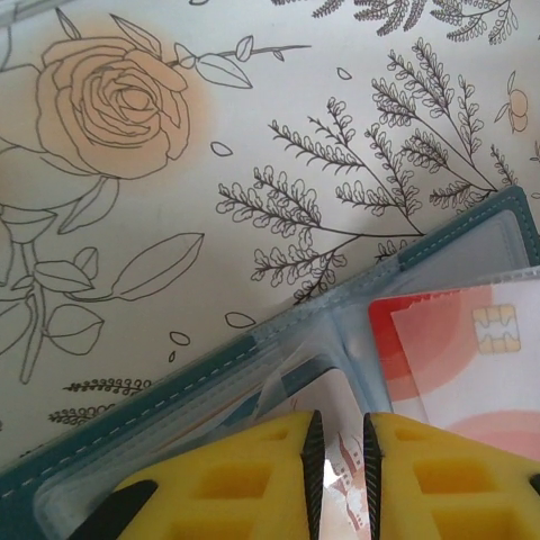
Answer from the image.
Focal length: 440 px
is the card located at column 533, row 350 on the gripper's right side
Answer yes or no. yes
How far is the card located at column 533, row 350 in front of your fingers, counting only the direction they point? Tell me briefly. About 6 millimeters, forward only.
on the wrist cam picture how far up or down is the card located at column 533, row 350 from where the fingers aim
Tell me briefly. 17 millimeters up in the wrist view.
